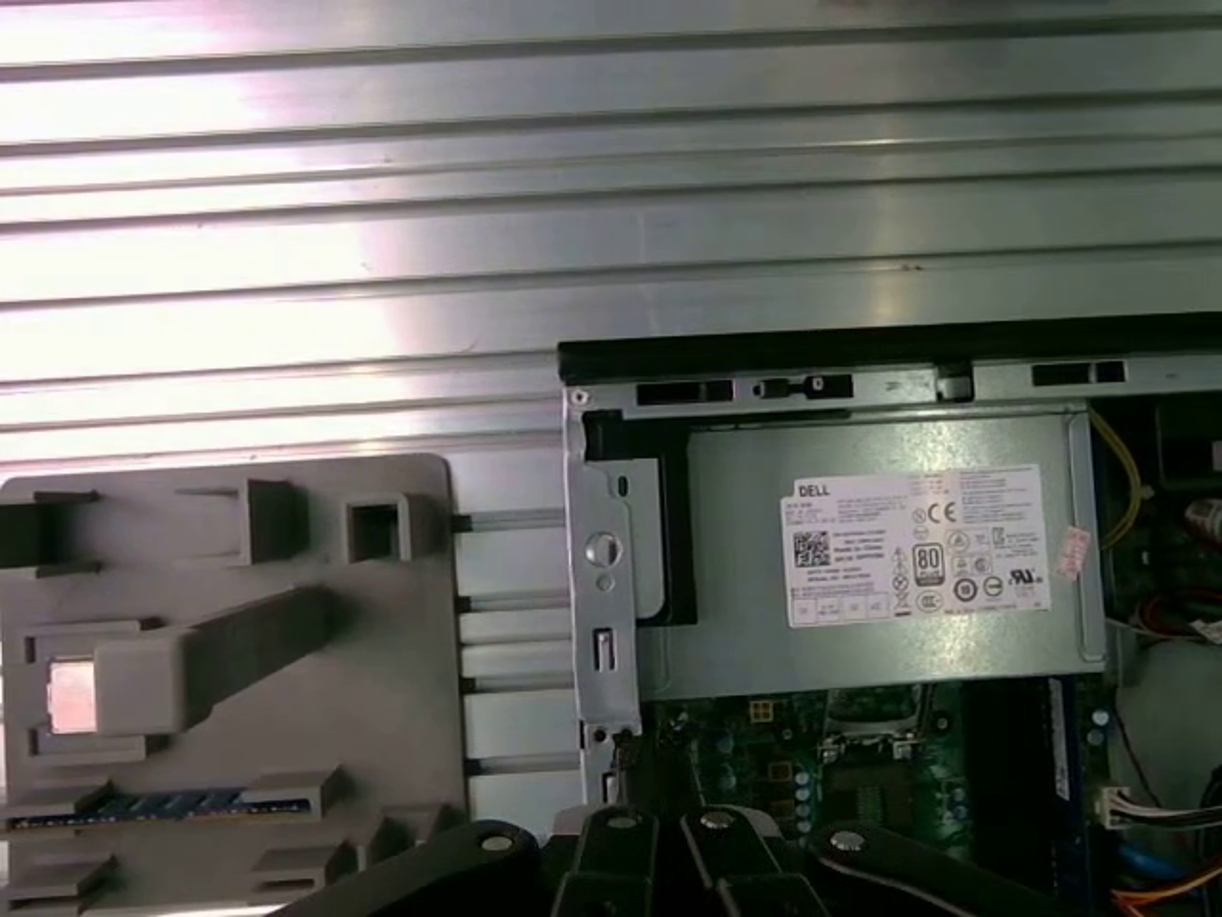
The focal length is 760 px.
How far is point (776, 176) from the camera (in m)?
0.385
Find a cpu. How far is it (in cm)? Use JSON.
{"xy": [73, 694], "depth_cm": 34.7}
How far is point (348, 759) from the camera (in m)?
0.362
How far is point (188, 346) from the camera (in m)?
0.375
